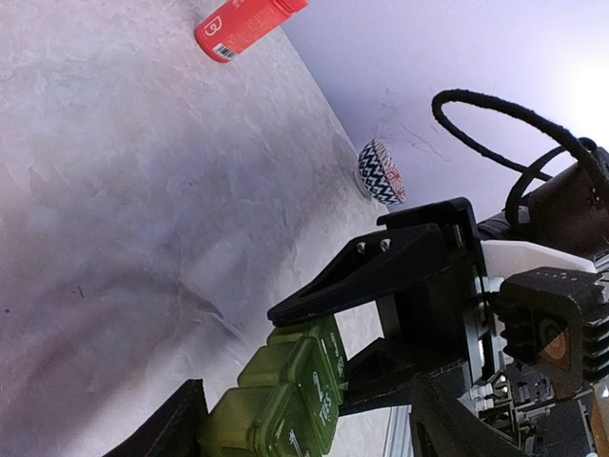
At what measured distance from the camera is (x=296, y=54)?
0.544 metres

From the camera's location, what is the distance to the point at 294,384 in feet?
0.312

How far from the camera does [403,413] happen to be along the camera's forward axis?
36.2 cm

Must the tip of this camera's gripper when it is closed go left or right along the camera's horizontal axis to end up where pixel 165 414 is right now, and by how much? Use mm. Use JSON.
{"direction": "left", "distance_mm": 36}

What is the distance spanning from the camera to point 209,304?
0.629ft

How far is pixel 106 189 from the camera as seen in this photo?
15.6 cm

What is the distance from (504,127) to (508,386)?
12.377 feet

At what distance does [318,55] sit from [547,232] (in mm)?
600

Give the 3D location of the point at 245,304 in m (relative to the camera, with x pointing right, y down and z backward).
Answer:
(-0.040, 0.050, -0.217)

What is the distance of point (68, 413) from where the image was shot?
98mm

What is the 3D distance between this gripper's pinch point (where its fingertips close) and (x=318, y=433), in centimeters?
2.1

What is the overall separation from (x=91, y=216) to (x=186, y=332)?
0.079m

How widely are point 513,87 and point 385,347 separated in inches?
24.42

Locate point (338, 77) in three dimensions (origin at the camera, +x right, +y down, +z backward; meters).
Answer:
(0.066, -0.308, -0.637)

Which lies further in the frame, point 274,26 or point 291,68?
point 291,68

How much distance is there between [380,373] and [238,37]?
0.991 feet

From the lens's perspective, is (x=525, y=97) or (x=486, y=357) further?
(x=525, y=97)

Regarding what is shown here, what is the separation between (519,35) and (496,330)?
63.2cm

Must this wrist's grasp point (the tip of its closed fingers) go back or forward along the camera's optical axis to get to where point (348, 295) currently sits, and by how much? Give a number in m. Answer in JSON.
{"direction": "forward", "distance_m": 0.034}

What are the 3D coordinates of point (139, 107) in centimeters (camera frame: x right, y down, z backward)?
(-11.1, -8.1, -19.5)

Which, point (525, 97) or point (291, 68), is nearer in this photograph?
point (291, 68)

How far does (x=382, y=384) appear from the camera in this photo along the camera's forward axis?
0.140 metres

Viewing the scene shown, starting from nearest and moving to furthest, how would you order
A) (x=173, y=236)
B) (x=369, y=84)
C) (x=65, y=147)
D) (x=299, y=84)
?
(x=65, y=147)
(x=173, y=236)
(x=299, y=84)
(x=369, y=84)

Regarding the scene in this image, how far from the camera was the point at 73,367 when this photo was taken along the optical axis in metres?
0.109

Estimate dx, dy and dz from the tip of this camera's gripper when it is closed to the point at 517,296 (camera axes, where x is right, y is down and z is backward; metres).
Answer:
(0.074, -0.027, -0.008)

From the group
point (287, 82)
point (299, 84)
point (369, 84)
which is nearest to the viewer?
point (287, 82)

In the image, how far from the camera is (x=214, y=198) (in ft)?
0.756
